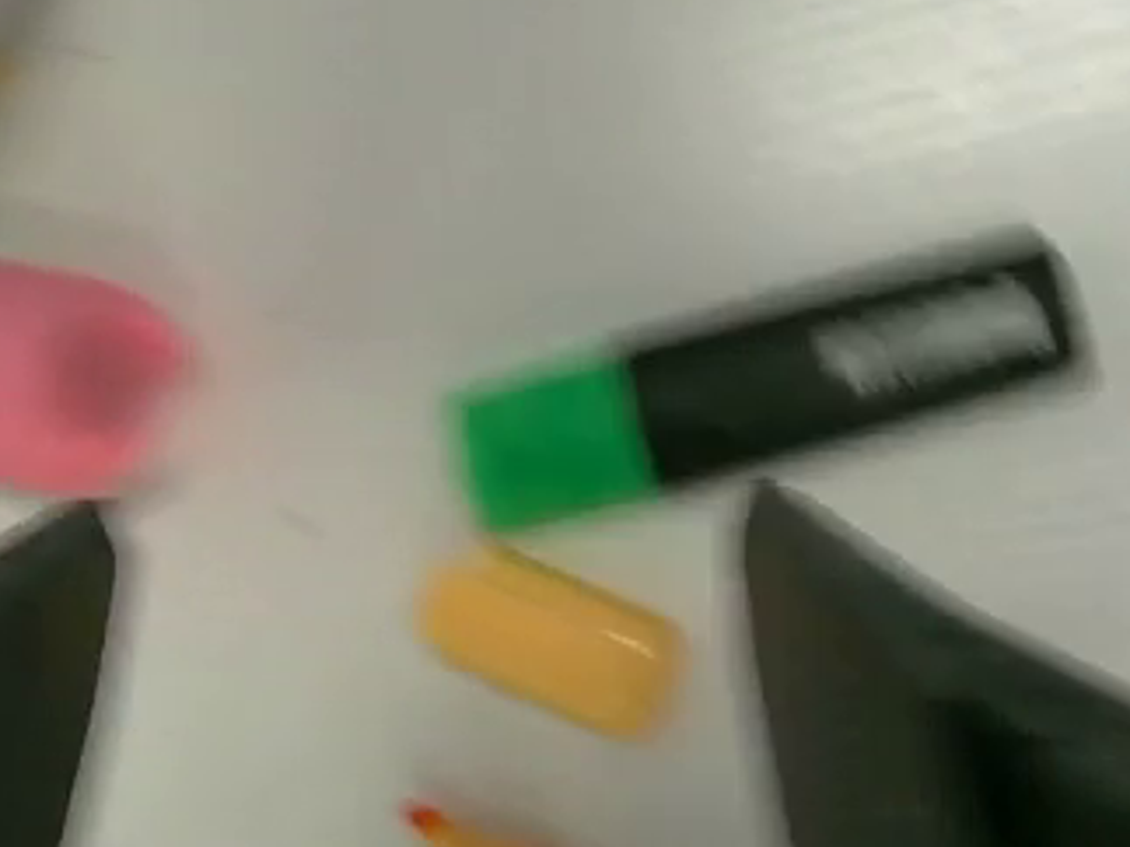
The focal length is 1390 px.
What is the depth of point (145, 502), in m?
0.28
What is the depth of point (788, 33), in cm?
24.0
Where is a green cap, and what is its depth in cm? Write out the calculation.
Location: (551, 442)
Opposite edges: (460, 467), (639, 419)
Apparent span = √((639 − 460)² + (467 − 419)²) = 185 px
Real span ≈ 3.3 cm
Depth = focal length × real span ÷ apparent span = 1390 × 3.3 ÷ 185 = 24.8 cm
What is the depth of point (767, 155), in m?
0.24
